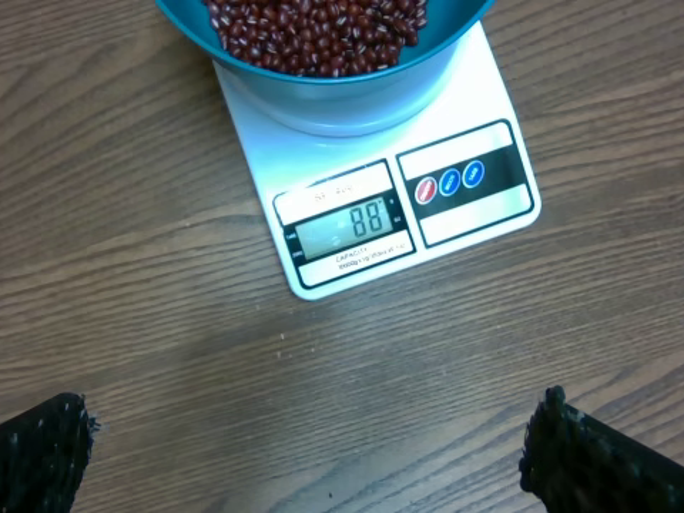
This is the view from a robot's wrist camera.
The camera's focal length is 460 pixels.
### Can you tell how far the scale at pixel 408,214 is from the camera, in centimeters? Roughly is fine.
26

### am i right that the point at 50,466 is further from camera than the point at 451,483
no

### I need to know which of the point at 348,204 and the point at 589,473 is farther from the camera.
point at 348,204

### At what distance from the camera does the point at 386,265 appear, in centimeters? Roughly is fine.
26

### What's the depth of the point at 241,87 in this frame, in centimeters? Roughly is fine.
25

### Range to the point at 311,433, in centimeters? Roughly is fine.
27

### Using depth, how far is the point at 348,204 from the point at 241,87, in centimeters? Roughly is fine.
9

